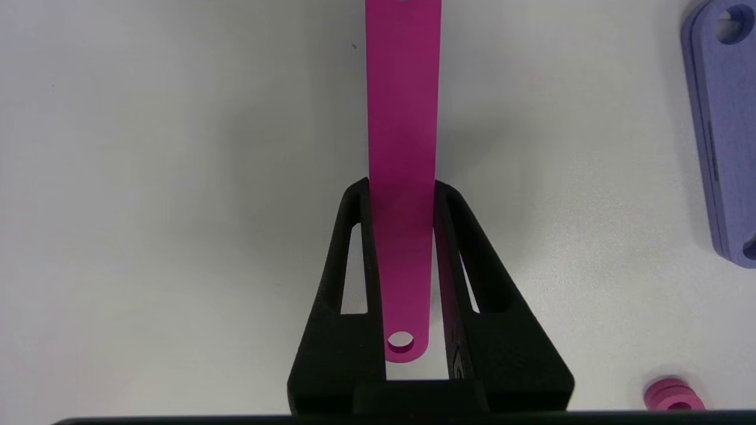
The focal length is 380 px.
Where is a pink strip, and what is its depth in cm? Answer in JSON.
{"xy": [403, 21], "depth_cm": 9.4}
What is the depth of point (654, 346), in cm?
14.4
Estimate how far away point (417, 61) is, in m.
0.098
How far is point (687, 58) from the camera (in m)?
0.113
